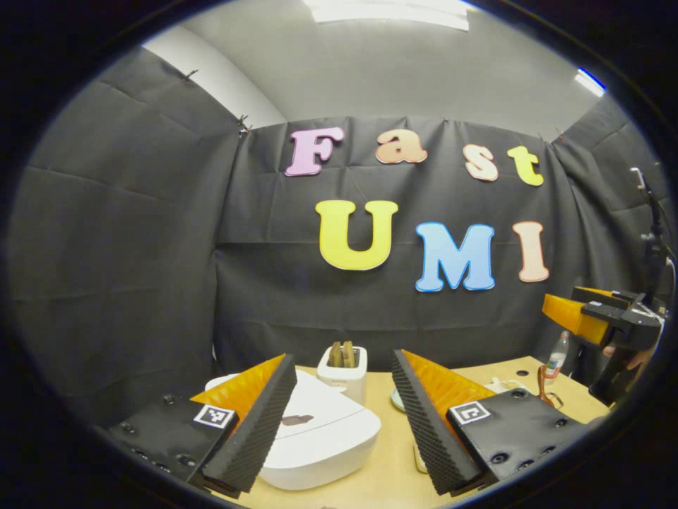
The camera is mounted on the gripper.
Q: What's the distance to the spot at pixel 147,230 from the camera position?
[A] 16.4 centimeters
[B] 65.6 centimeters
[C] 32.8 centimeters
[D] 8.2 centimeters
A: [B] 65.6 centimeters
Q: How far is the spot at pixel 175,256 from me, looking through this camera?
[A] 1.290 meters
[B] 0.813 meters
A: [B] 0.813 meters
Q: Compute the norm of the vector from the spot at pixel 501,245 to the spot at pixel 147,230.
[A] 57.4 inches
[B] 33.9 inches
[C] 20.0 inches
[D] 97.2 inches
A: [A] 57.4 inches
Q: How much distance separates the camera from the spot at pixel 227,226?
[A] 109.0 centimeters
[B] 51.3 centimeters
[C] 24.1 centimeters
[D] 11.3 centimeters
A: [A] 109.0 centimeters
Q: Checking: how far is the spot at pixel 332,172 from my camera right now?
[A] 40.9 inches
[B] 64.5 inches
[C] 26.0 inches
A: [A] 40.9 inches
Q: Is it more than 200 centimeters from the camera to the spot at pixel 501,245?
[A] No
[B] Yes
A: [A] No
